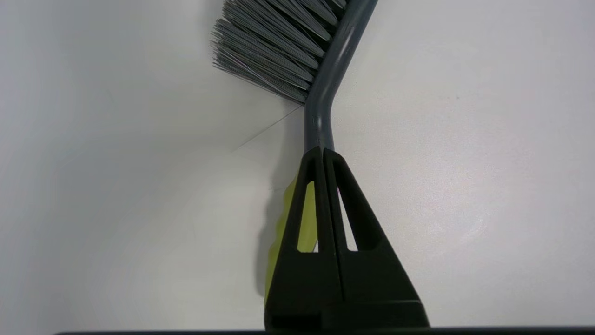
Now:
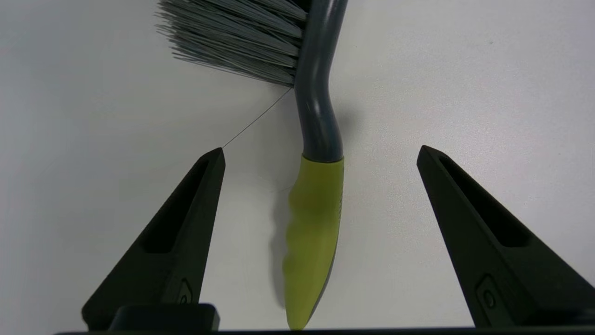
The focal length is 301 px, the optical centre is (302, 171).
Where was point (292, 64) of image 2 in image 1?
[306, 87]
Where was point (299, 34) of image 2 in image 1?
[316, 66]
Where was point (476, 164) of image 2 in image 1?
[437, 191]
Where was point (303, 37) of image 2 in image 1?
[318, 69]
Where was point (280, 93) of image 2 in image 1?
[291, 109]
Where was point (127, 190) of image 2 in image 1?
[143, 170]
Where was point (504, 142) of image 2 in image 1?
[461, 177]
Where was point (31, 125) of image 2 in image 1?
[72, 101]
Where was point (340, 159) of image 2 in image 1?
moved
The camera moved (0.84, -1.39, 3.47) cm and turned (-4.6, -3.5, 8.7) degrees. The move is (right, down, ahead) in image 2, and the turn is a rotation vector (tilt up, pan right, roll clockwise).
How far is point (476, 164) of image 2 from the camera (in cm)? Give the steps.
In image 1: (437, 191)
Lens distortion: small
With the camera's turn undone = (437, 191) rotated by (4.6, 3.5, -8.7) degrees = (459, 144)
Shift in y = 144 − 164 = -20 px
Pixels from centre = 144 − 171 = -27 px
Depth = (focal length × move down − pixels from centre × move ahead) ÷ shift = (301 × (-1.39) − (-27) × 3.47) ÷ (-20) = (-418.39 − (-93.69)) ÷ (-20) = -324.7 ÷ (-20) = 16.2 cm
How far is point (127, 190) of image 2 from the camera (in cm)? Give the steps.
In image 1: (143, 170)
Lens distortion: small
With the camera's turn undone = (143, 170) rotated by (4.6, 3.5, -8.7) degrees = (166, 168)
Shift in x = 166 − 127 = 39 px
Pixels from centre = 166 − 302 = -136 px
Depth = (focal length × move right − pixels from centre × move ahead) ÷ shift = (301 × 0.84 − (-136) × 3.47) ÷ 39 = (252.84 − (-471.92)) ÷ 39 = 724.76 ÷ 39 = 18.6 cm
